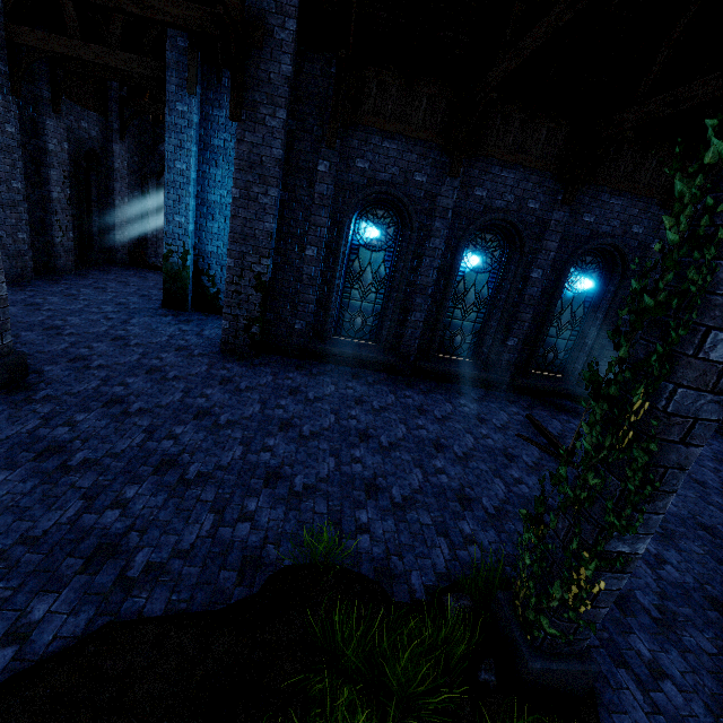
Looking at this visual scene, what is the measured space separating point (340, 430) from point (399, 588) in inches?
128

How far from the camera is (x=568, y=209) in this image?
30.2 feet

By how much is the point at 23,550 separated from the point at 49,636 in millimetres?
1077

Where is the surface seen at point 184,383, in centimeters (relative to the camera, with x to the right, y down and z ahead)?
(-367, 46, 750)

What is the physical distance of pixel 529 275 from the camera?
32.1ft

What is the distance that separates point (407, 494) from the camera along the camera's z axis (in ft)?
18.4

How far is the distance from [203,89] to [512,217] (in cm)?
934

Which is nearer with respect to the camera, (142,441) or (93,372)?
(142,441)

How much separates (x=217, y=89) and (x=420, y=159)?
650 centimetres

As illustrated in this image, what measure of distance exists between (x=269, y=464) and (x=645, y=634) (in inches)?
202

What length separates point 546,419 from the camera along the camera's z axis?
31.4ft

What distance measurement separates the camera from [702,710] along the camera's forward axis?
3.47m

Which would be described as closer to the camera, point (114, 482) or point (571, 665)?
point (571, 665)

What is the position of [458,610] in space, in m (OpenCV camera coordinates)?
(1.00, 2.58, 3.74)

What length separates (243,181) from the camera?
319 inches

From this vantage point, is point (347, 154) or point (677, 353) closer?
point (677, 353)

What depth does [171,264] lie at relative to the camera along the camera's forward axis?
11.6 meters

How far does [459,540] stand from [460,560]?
1.14 feet

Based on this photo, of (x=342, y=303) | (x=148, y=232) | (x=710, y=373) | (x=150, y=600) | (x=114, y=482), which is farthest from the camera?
(x=148, y=232)

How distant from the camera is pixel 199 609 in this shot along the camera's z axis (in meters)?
3.42

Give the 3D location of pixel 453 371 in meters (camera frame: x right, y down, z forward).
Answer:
(2.59, 0.27, 10.19)

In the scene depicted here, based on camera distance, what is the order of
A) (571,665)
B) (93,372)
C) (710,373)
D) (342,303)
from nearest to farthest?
(710,373) → (571,665) → (93,372) → (342,303)

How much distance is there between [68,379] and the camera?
22.2 ft
